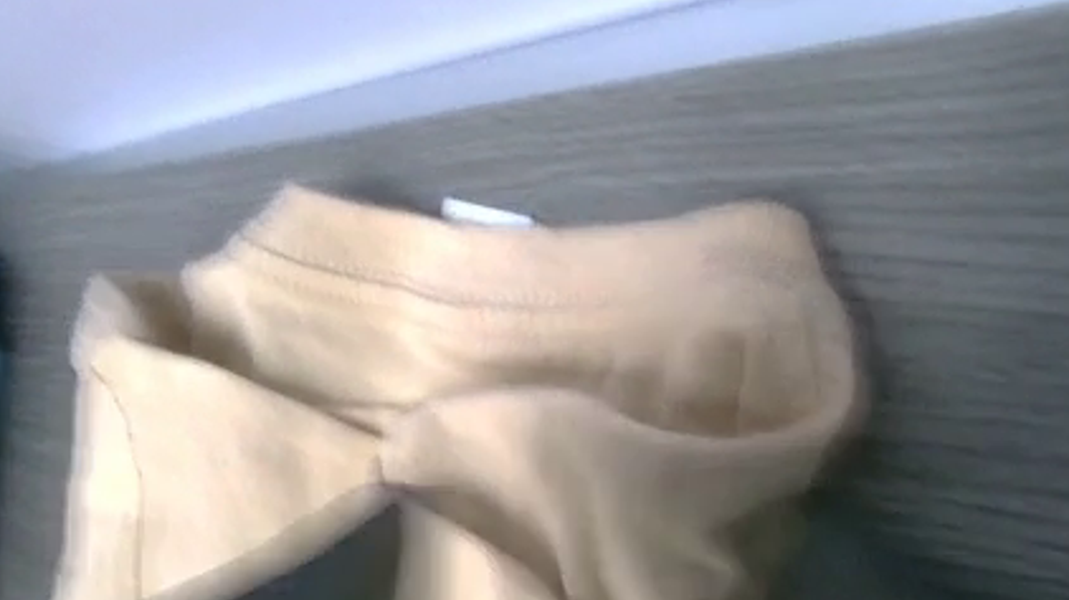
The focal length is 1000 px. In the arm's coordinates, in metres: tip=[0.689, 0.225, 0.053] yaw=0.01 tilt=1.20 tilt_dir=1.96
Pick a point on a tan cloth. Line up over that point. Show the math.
Tan cloth: pixel (599, 411)
Where the gripper would land: (603, 510)
Gap right in the picture ≈ 0.006 m
Gap up in the picture ≈ 0.014 m
Picture right, in the arm's axes = (cos(yaw), sin(yaw)) = (cos(0.01), sin(0.01)) = (1.000, 0.010)
Picture up, in the arm's axes = (-sin(yaw), cos(yaw)) = (-0.010, 1.000)
Move = gap right × picture right + gap up × picture up = 0.006 × (1.000, 0.010) + 0.014 × (-0.010, 1.000) = (0.006, 0.014) m
Target = tip + move = (0.689, 0.225) + (0.006, 0.014) = (0.695, 0.239) m
Distance to move = √(0.006² + 0.014²) = 0.015 m
Lined up before moving (within 0.02 m)? 0.015 < 0.02, so yes
